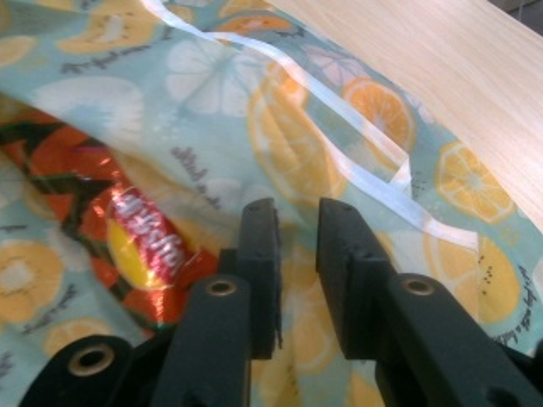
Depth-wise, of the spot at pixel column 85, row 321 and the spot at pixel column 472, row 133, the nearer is the spot at pixel column 85, row 321.
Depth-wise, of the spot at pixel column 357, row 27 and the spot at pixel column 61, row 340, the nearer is the spot at pixel column 61, row 340.
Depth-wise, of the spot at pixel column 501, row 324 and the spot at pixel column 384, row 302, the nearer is the spot at pixel column 384, row 302.
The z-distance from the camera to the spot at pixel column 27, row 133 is 17.8 cm.
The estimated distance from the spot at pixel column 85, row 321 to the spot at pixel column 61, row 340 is 1.3 cm.
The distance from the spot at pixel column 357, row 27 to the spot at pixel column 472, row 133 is 13.8 cm.
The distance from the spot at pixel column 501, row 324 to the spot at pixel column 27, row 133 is 25.0 cm.
